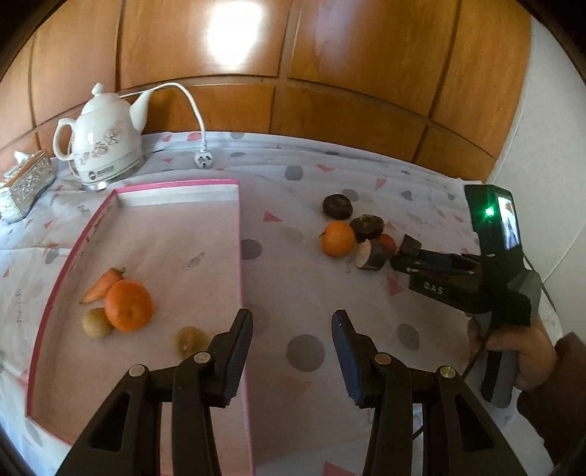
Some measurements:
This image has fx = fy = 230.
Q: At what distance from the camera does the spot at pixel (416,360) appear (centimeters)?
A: Close to 17 centimeters.
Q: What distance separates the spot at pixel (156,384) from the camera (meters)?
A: Maybe 0.06 meters.
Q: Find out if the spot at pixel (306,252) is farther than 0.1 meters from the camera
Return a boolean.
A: True
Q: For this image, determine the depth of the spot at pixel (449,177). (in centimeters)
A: It's 55 centimeters away.
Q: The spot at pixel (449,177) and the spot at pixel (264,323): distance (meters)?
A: Around 0.70 meters, point to point.
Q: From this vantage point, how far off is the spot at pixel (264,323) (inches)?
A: Roughly 7 inches from the viewpoint.
